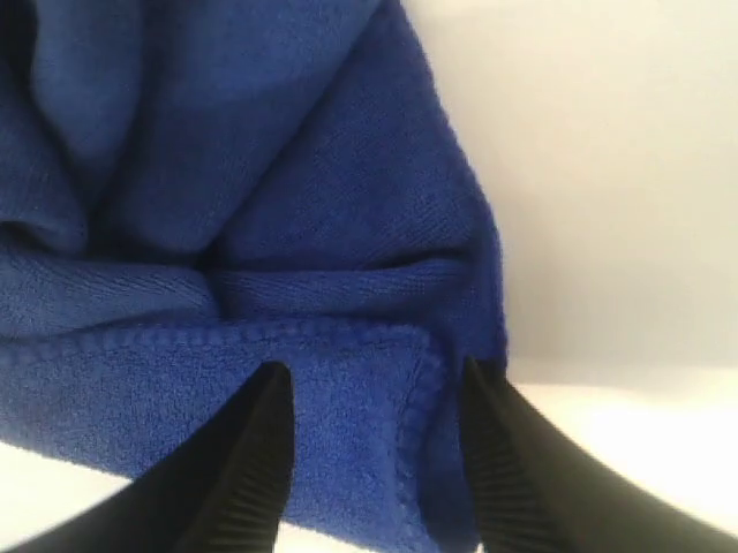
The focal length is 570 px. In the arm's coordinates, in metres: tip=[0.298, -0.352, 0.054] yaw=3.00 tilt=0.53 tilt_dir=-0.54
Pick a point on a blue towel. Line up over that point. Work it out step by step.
Blue towel: pixel (239, 187)
Spot straight below the gripper: (406, 376)
Error right in the picture ≈ -0.046 m
Error up in the picture ≈ 0.043 m
Picture right, in the arm's axes = (cos(yaw), sin(yaw)) = (cos(3.00), sin(3.00)) = (-0.990, 0.141)
Picture up, in the arm's axes = (-sin(yaw), cos(yaw)) = (-0.141, -0.990)
Move = error right * picture right + error up * picture up = -0.046 * (-0.990, 0.141) + 0.043 * (-0.141, -0.990) = (0.039, -0.049) m
Target = tip + move = (0.298, -0.352) + (0.039, -0.049) = (0.337, -0.401) m
Length of the move = sqrt(0.039^2 + (-0.049)^2) = 0.063 m
Lined up before moving (within 0.02 m)? 0.063 >= 0.02, so no
